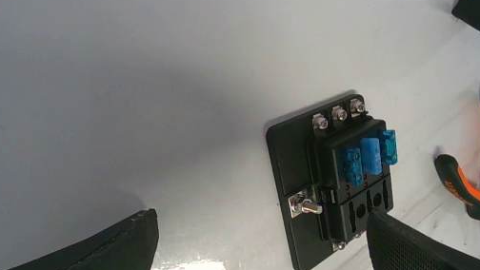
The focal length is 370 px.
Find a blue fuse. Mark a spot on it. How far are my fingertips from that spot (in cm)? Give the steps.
Where the fingertips would meet: at (245, 214), depth ≈ 15.0 cm
Blue fuse: at (370, 144), depth ≈ 19.0 cm
Forward = object depth − fingertip depth = 19.0 − 15.0 = 4.0 cm
Right of the fingertips ≈ 6.2 cm
Down from the fingertips ≈ -3.1 cm
Straight-line distance = √(forward² + right² + down²) = √(4.0² + 6.2² + (-3.1)²) = 8.0 cm
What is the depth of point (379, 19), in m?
0.22
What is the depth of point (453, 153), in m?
0.30
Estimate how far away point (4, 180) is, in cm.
11.9
